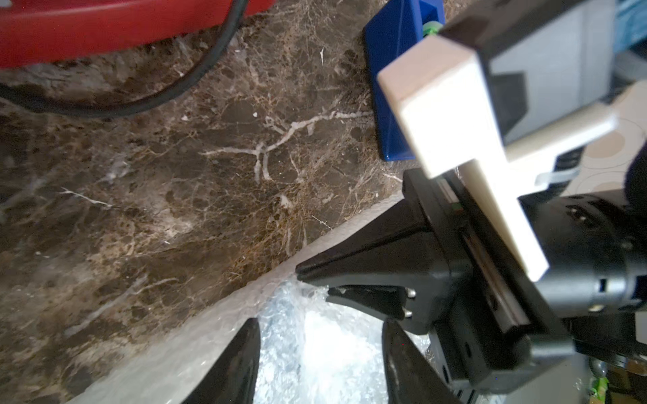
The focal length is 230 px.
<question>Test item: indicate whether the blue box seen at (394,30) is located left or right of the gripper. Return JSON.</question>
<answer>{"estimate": "right"}</answer>
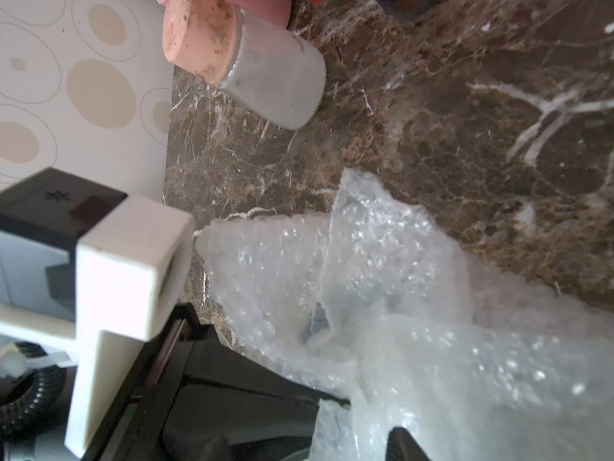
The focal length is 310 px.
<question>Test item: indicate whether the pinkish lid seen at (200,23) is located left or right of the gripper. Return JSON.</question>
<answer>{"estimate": "left"}</answer>
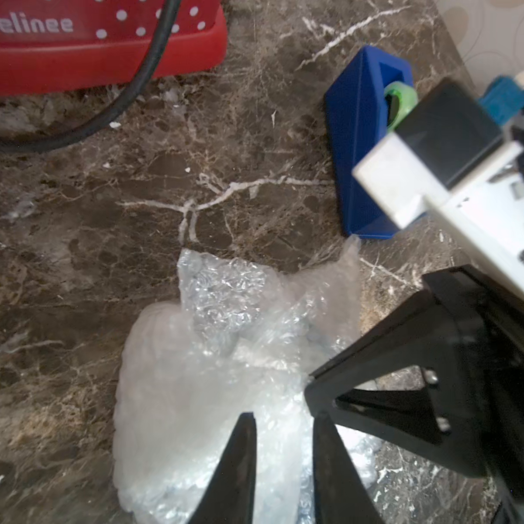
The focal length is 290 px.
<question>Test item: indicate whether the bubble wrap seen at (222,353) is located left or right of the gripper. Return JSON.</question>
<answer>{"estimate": "left"}</answer>
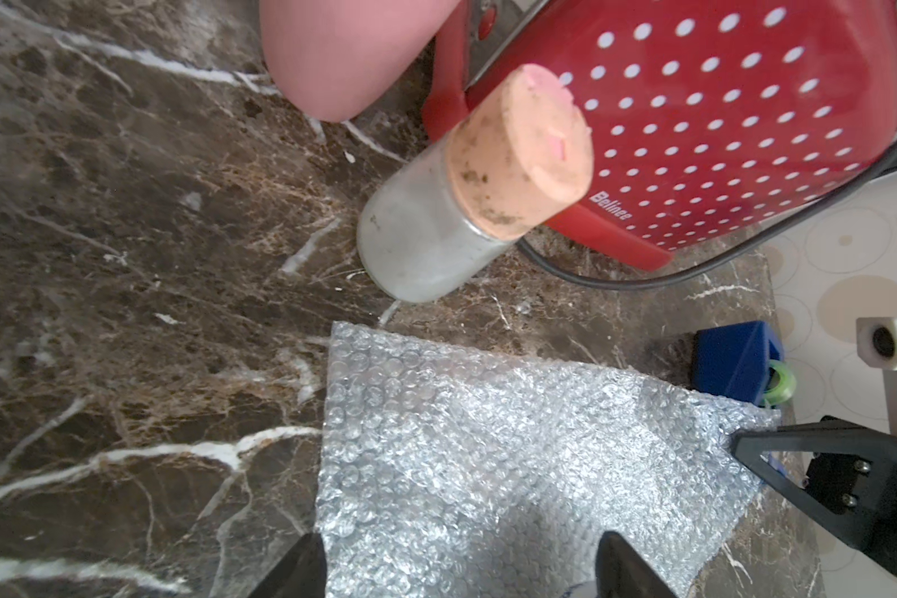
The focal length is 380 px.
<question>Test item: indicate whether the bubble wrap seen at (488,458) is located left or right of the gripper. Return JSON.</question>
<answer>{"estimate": "right"}</answer>
